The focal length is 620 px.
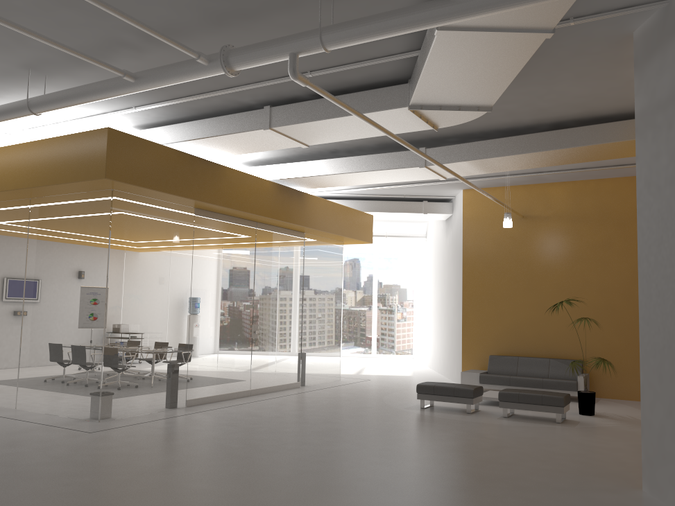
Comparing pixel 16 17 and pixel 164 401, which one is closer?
pixel 16 17

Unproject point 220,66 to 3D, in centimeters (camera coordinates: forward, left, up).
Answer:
(607, 116, 184)

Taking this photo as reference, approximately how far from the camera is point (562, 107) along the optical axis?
8.52 m

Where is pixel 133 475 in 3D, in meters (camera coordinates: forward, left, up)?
(5.88, 1.96, -2.14)

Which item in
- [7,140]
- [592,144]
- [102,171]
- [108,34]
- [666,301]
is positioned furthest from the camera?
[7,140]

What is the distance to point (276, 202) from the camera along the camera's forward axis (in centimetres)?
1150

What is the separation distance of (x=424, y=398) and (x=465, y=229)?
500cm

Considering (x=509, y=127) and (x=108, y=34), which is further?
(x=509, y=127)

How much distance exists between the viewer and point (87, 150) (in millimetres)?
8329

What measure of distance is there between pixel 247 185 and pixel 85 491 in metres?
6.36

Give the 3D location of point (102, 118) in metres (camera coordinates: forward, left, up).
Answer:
(9.52, 3.65, 2.08)

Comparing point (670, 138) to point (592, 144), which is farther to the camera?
point (592, 144)

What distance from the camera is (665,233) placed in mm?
5545

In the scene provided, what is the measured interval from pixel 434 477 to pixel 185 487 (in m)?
2.40

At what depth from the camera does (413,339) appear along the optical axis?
22.0 meters

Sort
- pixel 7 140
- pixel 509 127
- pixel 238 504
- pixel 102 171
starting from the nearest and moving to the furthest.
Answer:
pixel 238 504 → pixel 102 171 → pixel 509 127 → pixel 7 140

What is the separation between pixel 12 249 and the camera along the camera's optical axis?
9.81 m

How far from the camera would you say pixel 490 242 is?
1386 cm

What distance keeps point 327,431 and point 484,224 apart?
7.32 metres

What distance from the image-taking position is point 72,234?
29.9 ft

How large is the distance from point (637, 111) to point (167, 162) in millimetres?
6228

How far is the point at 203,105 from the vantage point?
8768 mm

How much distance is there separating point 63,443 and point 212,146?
4.70 m
